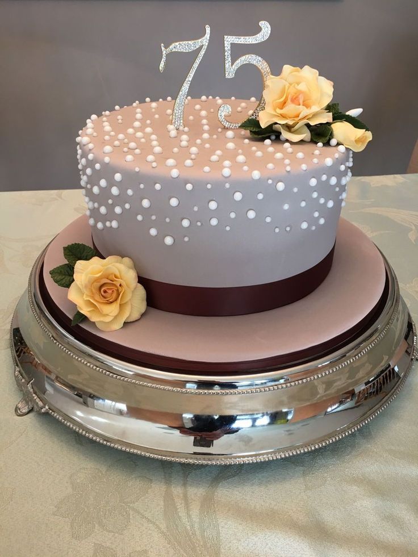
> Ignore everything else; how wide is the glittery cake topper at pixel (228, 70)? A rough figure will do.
About 0.08 meters across.
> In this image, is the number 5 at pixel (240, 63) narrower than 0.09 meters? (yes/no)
Yes.
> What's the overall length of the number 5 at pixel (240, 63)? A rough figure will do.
I'd put the number 5 at pixel (240, 63) at 0.09 meters.
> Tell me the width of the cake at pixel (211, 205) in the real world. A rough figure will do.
Somewhere near 0.19 meters.
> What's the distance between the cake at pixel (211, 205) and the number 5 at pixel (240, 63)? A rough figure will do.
Looks like 0.15 meters.
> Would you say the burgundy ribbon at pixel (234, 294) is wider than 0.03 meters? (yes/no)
No.
